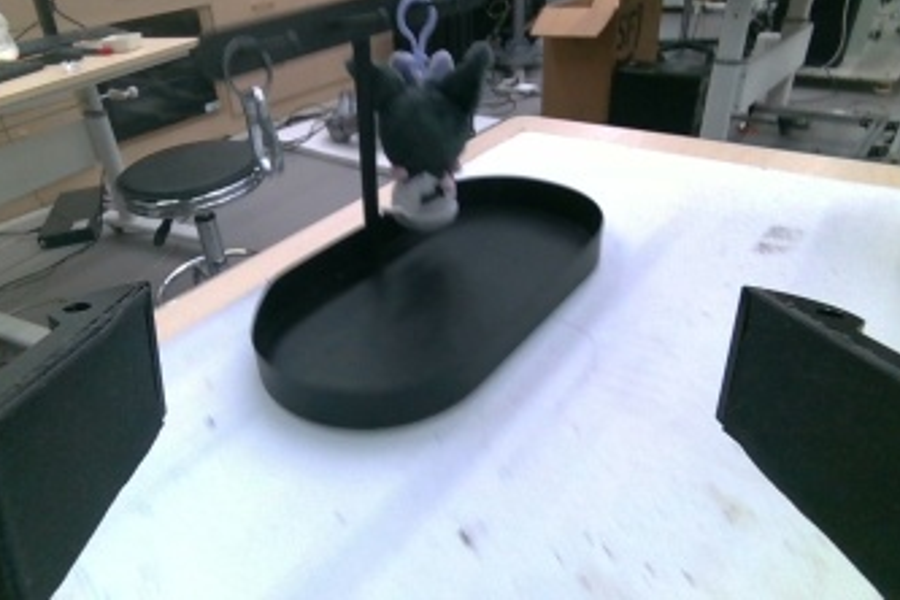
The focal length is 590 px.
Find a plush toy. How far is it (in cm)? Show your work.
Position in the image: (425, 101)
Edge pixels: (430, 65), (454, 214)
Span in pixels = √((454 − 430)² + (214 − 65)²) = 151 px
Real span ≈ 10.4 cm
Distance = focal length × real span / span in pixels = 590 × 10.4 / 151 = 40.6 cm
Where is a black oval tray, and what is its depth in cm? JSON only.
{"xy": [390, 322], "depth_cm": 39.2}
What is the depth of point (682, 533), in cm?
24.5
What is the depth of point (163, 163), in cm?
127.3
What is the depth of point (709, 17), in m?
3.92
